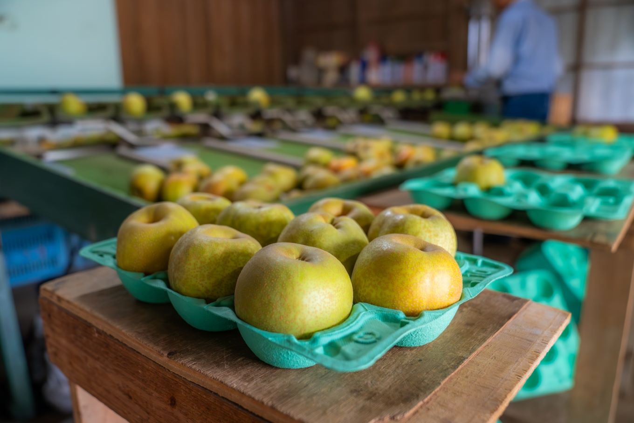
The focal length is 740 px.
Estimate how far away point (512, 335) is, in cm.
69.2
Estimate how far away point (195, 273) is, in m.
0.675
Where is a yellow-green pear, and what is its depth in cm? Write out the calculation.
Location: (292, 290)
Opposite edges: (236, 288), (351, 292)
Span in pixels = √((351 − 236)² + (292 − 288)²) = 115 px
Actual span ≈ 9.8 cm
Depth = focal length × actual span ÷ span in pixels = 740 × 9.8 ÷ 115 = 63.1 cm
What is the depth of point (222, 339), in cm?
67.8
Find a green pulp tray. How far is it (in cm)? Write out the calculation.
Location: (324, 343)
Opposite edges: (83, 254), (508, 273)
Span in pixels = √((508 − 83)² + (273 − 254)²) = 425 px
Actual span ≈ 36.8 cm
Depth = focal length × actual span ÷ span in pixels = 740 × 36.8 ÷ 425 = 64.1 cm
